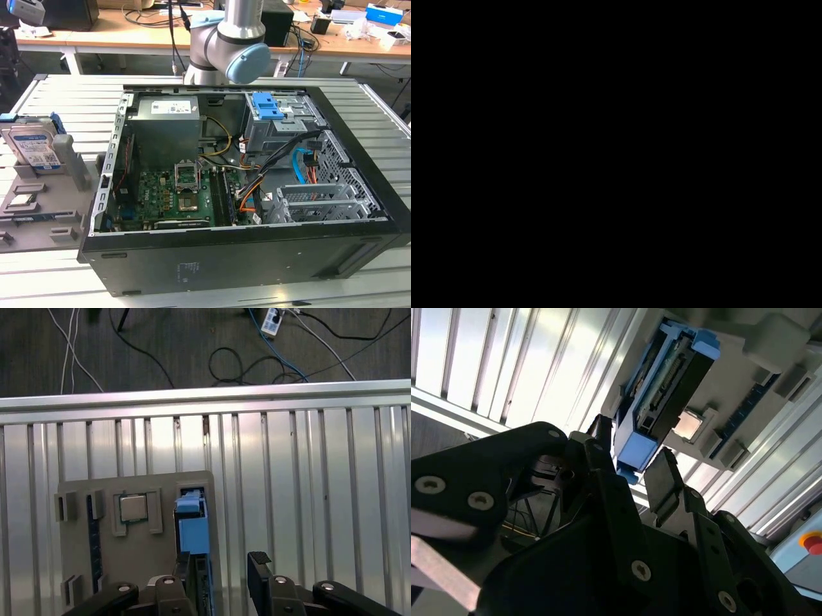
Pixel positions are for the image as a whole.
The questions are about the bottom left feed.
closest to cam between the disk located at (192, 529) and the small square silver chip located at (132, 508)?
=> The disk
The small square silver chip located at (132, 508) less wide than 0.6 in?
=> No
